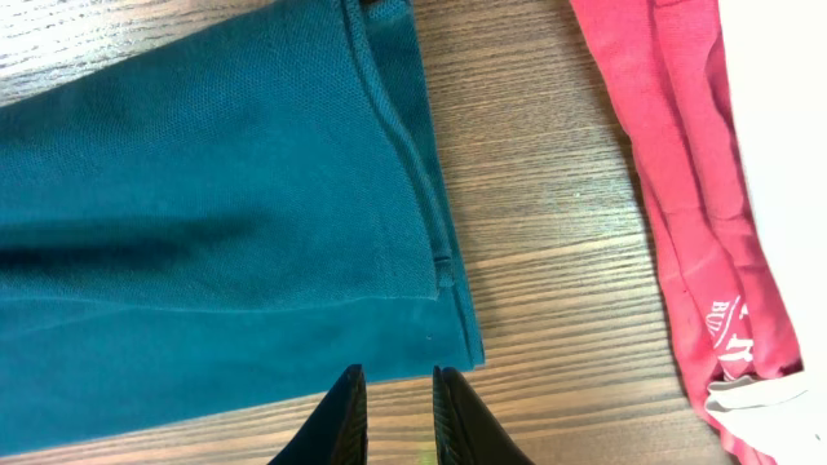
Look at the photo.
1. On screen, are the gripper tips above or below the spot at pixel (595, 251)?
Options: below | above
below
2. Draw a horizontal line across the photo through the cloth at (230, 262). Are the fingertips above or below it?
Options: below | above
below
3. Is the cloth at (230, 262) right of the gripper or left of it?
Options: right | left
left
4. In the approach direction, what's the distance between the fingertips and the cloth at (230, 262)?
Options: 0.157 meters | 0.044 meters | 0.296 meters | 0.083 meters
0.083 meters
